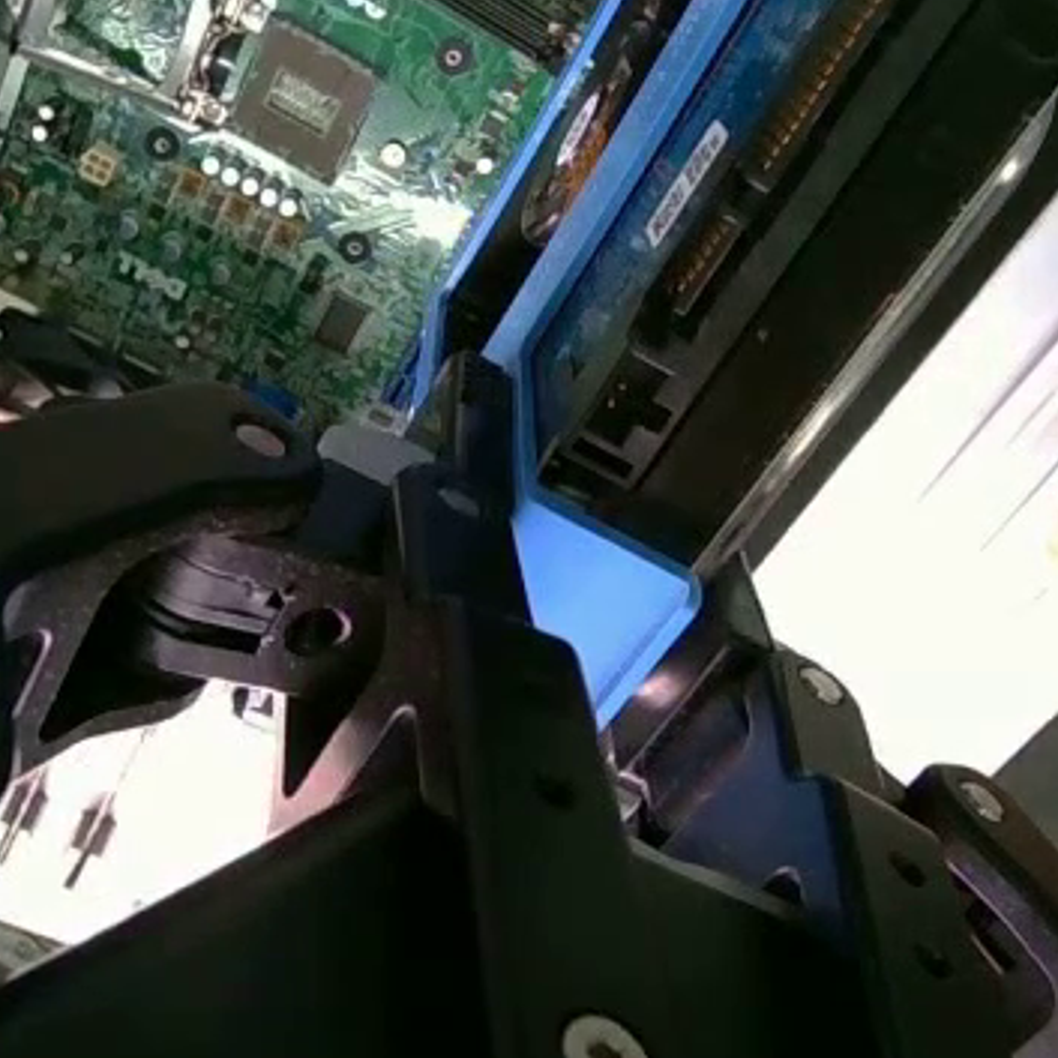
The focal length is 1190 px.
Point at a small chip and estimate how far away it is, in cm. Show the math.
Location: (304, 97)
Edge pixels: (249, 70), (359, 131)
Apparent span = √((359 - 249)² + (131 - 70)²) = 126 px
Physical span ≈ 4.1 cm
Distance = focal length · physical span / apparent span = 1190 · 4.1 / 126 = 38.7 cm
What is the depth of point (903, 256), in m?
0.128
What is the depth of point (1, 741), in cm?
6.9
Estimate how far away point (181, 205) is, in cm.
42.2
